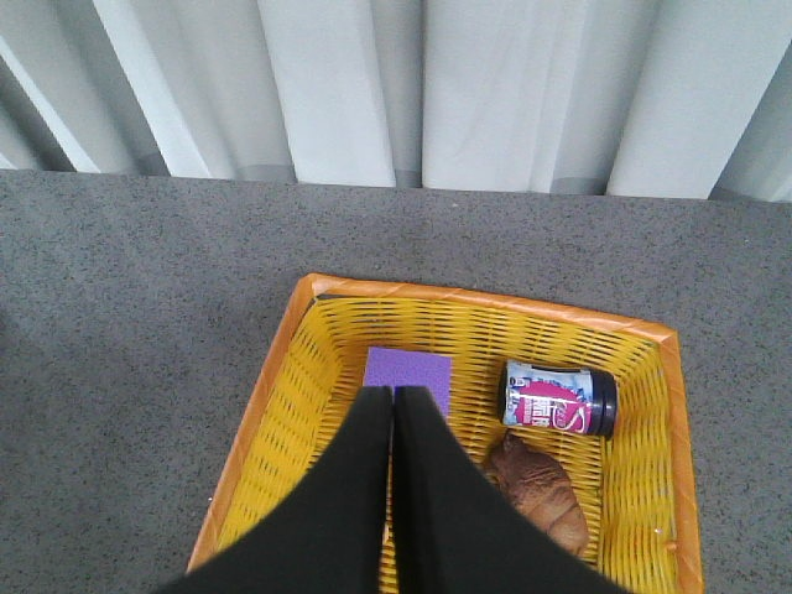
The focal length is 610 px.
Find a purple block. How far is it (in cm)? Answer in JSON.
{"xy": [391, 368], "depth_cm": 42.7}
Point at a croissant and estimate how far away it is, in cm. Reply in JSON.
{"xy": [537, 485], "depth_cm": 41.0}
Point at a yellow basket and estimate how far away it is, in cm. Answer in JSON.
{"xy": [631, 479], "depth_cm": 41.4}
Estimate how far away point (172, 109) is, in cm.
55.1
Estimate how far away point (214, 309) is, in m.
0.541
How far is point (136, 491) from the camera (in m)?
0.455
